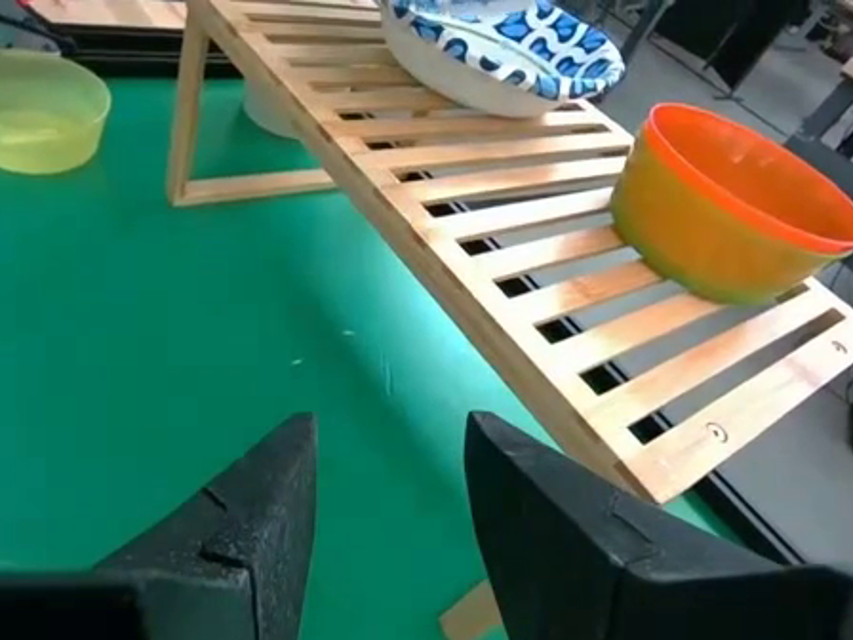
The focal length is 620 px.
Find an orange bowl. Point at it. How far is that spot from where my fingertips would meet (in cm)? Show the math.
Where the fingertips would meet: at (410, 448), depth ~ 10.9 cm
Orange bowl: at (737, 220), depth ~ 27.7 cm
Ahead = object depth - fingertip depth = 27.7 - 10.9 = 16.8 cm
Right of the fingertips ~ 16.4 cm
Down from the fingertips ~ -7.4 cm
Distance = sqrt(ahead**2 + right**2 + down**2) = sqrt(16.8**2 + 16.4**2 + (-7.4)**2) = 24.6 cm
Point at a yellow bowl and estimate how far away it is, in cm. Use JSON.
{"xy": [27, 101], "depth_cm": 51.7}
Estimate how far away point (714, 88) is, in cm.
388.1
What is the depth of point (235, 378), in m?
0.410
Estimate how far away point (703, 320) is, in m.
0.314
